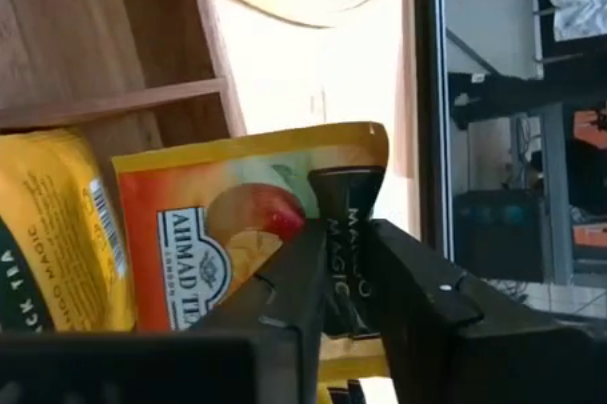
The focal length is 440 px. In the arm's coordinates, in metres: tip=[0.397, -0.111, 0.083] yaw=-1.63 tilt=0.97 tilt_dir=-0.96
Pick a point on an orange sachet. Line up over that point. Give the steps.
Orange sachet: pixel (239, 240)
Spot straight below the gripper: (162, 245)
Offset right in the picture ~ -0.021 m (measured parallel to the ground, though from here the point appears right of the landing spot)
Offset up in the picture ~ 0.001 m
Picture right, in the arm's axes = (cos(yaw), sin(yaw)) = (cos(-1.63), sin(-1.63)) = (-0.059, -0.998)
Picture up, in the arm's axes = (-sin(yaw), cos(yaw)) = (0.998, -0.059)
Move = offset right * picture right + offset up * picture up = -0.021 * (-0.059, -0.998) + 0.001 * (0.998, -0.059) = (0.002, 0.021) m
Goal = tip + move = (0.397, -0.111) + (0.002, 0.021) = (0.399, -0.090) m
Distance to move = sqrt(0.002**2 + 0.021**2) = 0.021 m
Lined up already (within 0.02 m)? 0.021 >= 0.02, so no
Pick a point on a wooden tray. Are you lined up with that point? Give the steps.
Wooden tray: pixel (90, 23)
Spot straight below the gripper: (162, 245)
Offset right in the picture ~ -0.037 m
Offset up in the picture ~ 0.076 m
Picture right, in the arm's axes = (cos(yaw), sin(yaw)) = (cos(-1.63), sin(-1.63)) = (-0.059, -0.998)
Picture up, in the arm's axes = (-sin(yaw), cos(yaw)) = (0.998, -0.059)
Move = offset right * picture right + offset up * picture up = -0.037 * (-0.059, -0.998) + 0.076 * (0.998, -0.059) = (0.078, 0.032) m
Goal = tip + move = (0.397, -0.111) + (0.078, 0.032) = (0.475, -0.079) m
Distance to move = sqrt(0.078**2 + 0.032**2) = 0.084 m
Lined up (within 0.02 m)? 0.084 >= 0.02, so no
